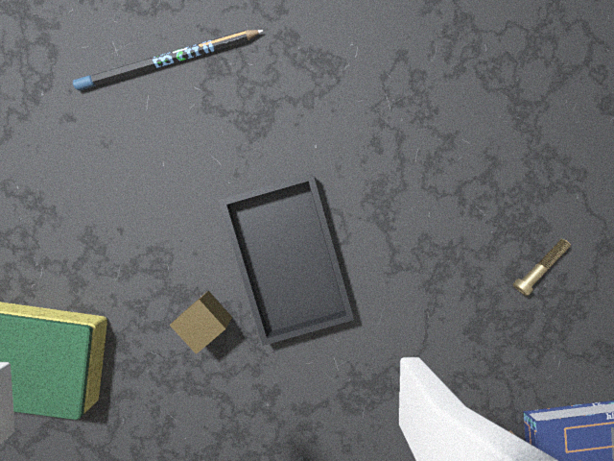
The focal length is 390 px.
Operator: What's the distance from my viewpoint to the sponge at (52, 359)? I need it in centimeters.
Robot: Maybe 25.7 cm.
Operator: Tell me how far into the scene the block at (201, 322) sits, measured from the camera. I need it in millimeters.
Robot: Close to 256 mm.
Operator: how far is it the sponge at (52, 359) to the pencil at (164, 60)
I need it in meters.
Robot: Best guess: 0.214 m.
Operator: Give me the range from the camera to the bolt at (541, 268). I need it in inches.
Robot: The depth is 10.8 in.
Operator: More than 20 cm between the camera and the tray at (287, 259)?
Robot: yes
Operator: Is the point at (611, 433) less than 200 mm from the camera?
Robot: no
